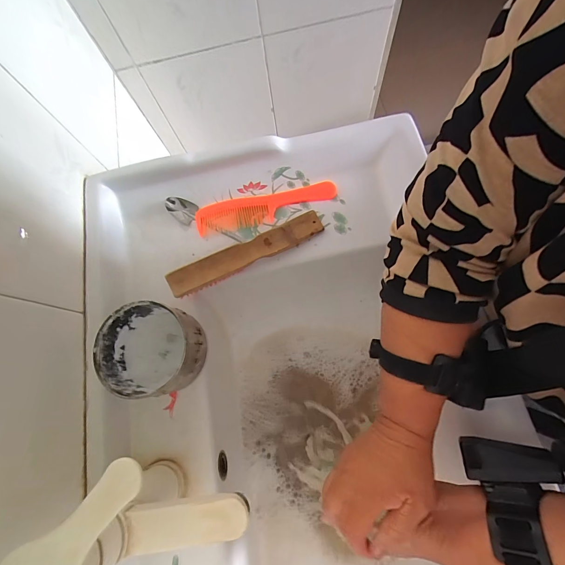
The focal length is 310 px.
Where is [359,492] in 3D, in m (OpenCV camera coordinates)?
(0.067, 0.181, 0.270)

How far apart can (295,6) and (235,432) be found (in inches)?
26.72

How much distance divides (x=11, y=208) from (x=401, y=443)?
452mm

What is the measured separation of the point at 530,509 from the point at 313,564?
0.976 ft

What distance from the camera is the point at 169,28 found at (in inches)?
20.36

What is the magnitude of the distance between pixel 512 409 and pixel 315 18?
26.09 inches

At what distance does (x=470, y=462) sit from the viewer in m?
0.28

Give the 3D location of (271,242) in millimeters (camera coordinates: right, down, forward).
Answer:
(-15, -52, 409)

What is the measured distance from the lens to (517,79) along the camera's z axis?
0.17m

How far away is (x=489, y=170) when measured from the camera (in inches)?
7.72

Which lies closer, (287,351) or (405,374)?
(405,374)

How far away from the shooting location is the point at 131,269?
1.382 feet

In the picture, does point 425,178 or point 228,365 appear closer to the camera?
point 425,178

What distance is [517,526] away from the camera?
0.24 metres

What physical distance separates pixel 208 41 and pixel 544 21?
0.58m

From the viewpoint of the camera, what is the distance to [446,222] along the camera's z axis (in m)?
0.24

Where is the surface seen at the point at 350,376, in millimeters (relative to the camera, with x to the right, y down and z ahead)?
(102, 142, 475)

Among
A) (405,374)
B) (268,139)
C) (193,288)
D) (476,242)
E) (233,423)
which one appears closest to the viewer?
(476,242)

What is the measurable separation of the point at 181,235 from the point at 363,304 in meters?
0.29

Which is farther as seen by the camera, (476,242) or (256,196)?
(256,196)

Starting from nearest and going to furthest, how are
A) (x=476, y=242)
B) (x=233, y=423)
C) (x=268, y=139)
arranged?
(x=476, y=242) < (x=268, y=139) < (x=233, y=423)

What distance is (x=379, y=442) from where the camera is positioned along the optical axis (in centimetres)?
29.2

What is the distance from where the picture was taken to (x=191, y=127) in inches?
29.41
